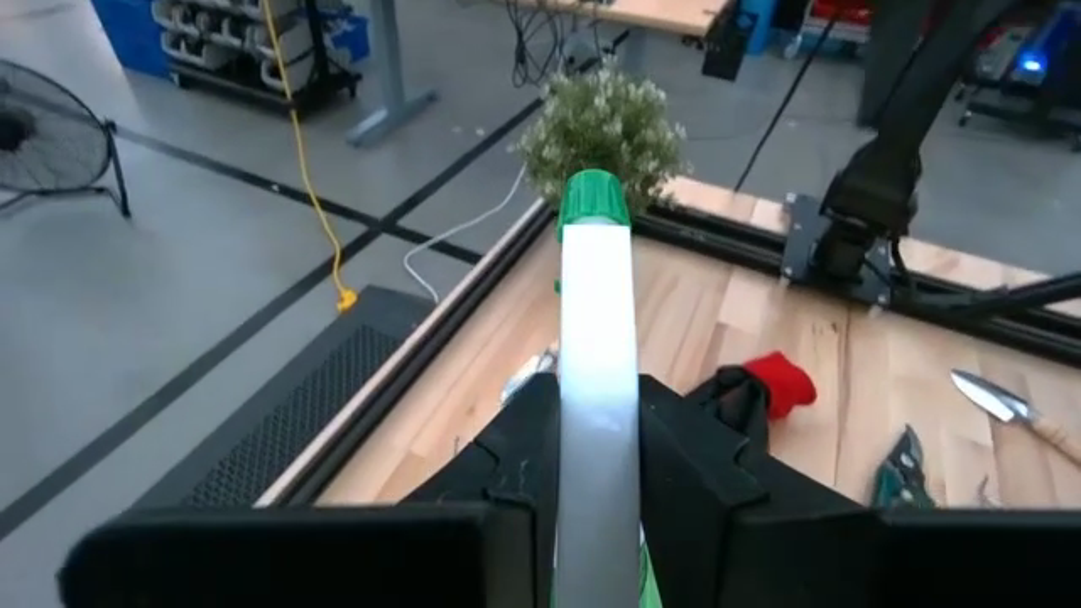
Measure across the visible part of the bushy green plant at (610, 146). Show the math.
Real size ≈ 15.5 cm
Edge pixels: (543, 114), (670, 176)
Size in pixels = √((670 - 543)² + (176 - 114)²) = 141 px
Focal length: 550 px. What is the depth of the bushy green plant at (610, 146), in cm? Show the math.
Distance from the camera = focal length × real size / size in pixels = 550 × 15.5 / 141 = 60.5 cm
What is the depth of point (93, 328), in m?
1.699
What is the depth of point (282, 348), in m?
1.681
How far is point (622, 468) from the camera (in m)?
0.089
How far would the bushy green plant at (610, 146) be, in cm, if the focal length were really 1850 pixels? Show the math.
Distance from the camera = focal length × real size / size in pixels = 1850 × 15.5 / 141 = 203.4 cm
